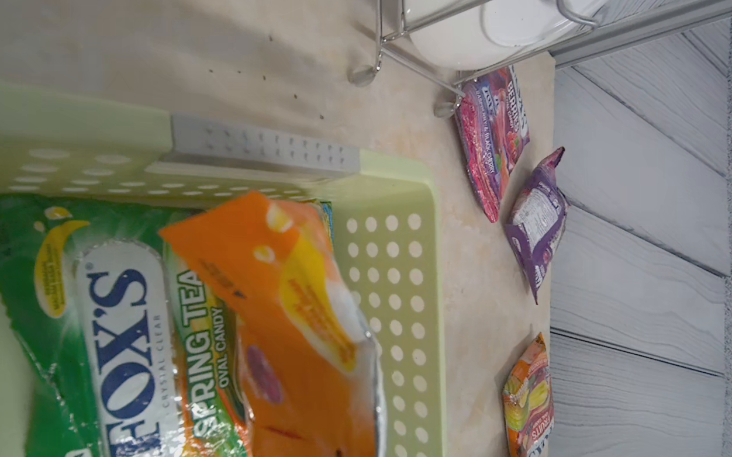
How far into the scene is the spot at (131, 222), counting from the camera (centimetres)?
15.8 centimetres
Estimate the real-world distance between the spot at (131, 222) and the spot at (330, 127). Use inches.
6.1 inches
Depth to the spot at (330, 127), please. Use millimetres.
280 millimetres
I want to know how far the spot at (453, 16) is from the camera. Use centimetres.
25.9 centimetres
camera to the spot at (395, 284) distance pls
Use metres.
0.231 metres
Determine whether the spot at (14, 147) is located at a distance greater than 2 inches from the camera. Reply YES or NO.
YES
